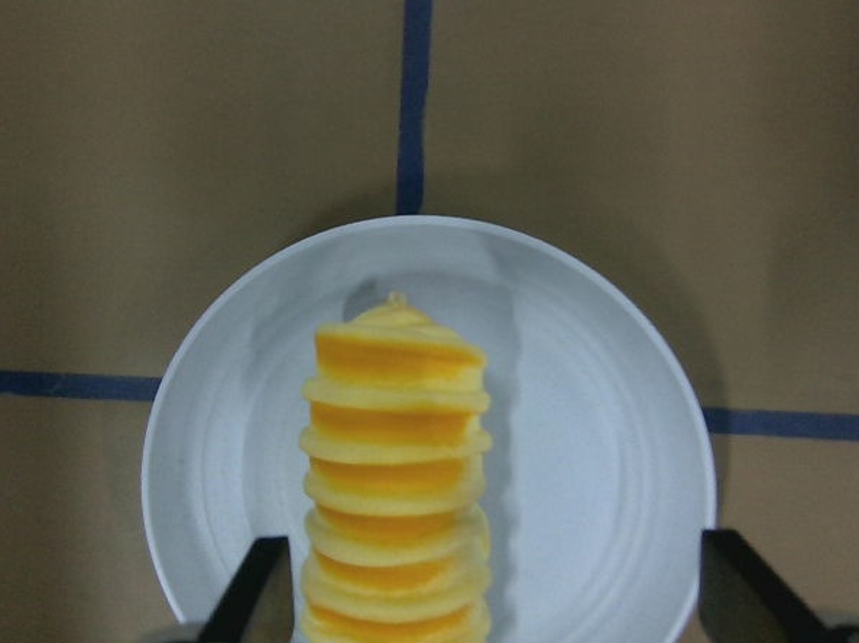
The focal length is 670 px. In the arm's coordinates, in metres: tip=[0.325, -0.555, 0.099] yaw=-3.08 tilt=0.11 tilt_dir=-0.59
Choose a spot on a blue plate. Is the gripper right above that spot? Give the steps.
Blue plate: at (612, 438)
Spot straight below the gripper: (495, 447)
Error right in the picture ≈ 0.043 m
Error up in the picture ≈ 0.003 m
Picture right, in the arm's axes = (cos(yaw), sin(yaw)) = (cos(-3.08), sin(-3.08)) = (-0.998, -0.062)
Picture up, in the arm's axes = (-sin(yaw), cos(yaw)) = (0.062, -0.998)
Move = error right × picture right + error up × picture up = 0.043 × (-0.998, -0.062) + 0.003 × (0.062, -0.998) = (-0.043, -0.006) m
New position = tip + move = (0.325, -0.555) + (-0.043, -0.006) = (0.282, -0.561) m
Distance to move = √((-0.043)² + (-0.006)²) = 0.043 m
Lined up (within 0.02 m)? 0.043 ≥ 0.02, so no
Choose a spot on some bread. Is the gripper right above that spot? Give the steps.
Bread: at (396, 465)
Spot straight below the gripper: (495, 447)
Error right in the picture ≈ -0.031 m
Error up in the picture ≈ 0.005 m (measured in the arm's xy plane; from this camera angle, the point appears below the landing spot)
Picture right, in the arm's axes = (cos(yaw), sin(yaw)) = (cos(-3.08), sin(-3.08)) = (-0.998, -0.062)
Picture up, in the arm's axes = (-sin(yaw), cos(yaw)) = (0.062, -0.998)
Move = error right × picture right + error up × picture up = -0.031 × (-0.998, -0.062) + 0.005 × (0.062, -0.998) = (0.031, -0.003) m
New position = tip + move = (0.325, -0.555) + (0.031, -0.003) = (0.356, -0.558) m
Distance to move = √(0.031² + (-0.003)²) = 0.031 m
Lined up (within 0.02 m)? 0.031 ≥ 0.02, so no
